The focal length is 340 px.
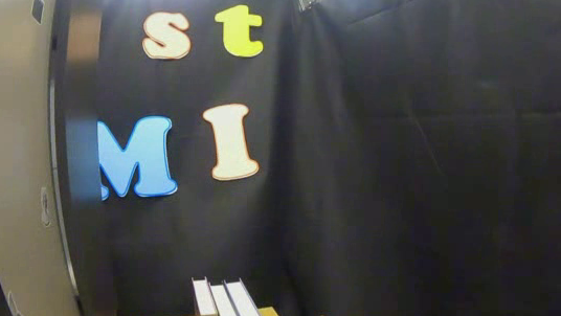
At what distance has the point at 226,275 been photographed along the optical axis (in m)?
1.120

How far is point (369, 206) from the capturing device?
1007 mm

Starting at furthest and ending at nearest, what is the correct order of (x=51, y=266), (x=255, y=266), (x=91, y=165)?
(x=255, y=266) → (x=91, y=165) → (x=51, y=266)

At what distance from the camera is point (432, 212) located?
0.816 meters

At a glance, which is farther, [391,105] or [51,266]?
[391,105]

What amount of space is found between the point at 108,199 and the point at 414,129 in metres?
0.957

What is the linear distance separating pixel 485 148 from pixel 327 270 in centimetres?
67.4

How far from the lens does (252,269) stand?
1.167 metres

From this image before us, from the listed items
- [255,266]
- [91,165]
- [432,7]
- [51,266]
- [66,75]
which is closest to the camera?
[51,266]

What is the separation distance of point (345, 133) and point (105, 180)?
0.816 meters

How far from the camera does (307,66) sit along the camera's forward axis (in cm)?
131.8

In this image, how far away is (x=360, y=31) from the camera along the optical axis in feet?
3.656

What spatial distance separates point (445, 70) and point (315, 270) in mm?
825

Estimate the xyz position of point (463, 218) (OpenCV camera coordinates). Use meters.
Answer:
(0.459, 0.159, 0.732)

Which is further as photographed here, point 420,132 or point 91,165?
point 420,132

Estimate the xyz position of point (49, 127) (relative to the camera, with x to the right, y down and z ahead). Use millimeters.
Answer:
(-306, -52, 371)

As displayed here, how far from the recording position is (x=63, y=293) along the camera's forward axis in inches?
13.27

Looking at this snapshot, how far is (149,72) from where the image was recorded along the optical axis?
3.813 feet

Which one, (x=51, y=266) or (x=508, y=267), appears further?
(x=508, y=267)

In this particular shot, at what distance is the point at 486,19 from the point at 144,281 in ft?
4.380

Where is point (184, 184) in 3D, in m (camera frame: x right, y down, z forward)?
(-0.328, 0.104, 1.118)

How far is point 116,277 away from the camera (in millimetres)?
912

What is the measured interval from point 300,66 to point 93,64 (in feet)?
2.929
